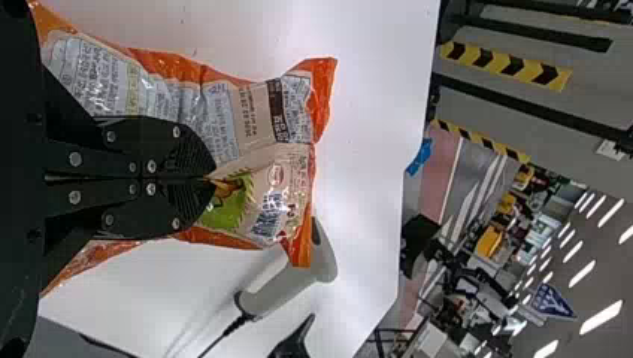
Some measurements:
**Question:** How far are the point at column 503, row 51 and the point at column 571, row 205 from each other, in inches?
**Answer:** I get 441.8 inches.

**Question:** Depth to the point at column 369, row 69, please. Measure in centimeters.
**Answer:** Roughly 42.8 centimeters.

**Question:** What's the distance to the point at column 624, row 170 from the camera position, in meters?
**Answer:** 1.918 meters.

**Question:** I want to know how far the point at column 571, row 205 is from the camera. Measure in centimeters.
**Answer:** It's 1059.4 centimeters away.

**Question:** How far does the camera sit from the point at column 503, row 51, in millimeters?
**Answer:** It's about 2134 millimeters away.

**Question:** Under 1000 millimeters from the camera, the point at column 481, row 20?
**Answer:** No.

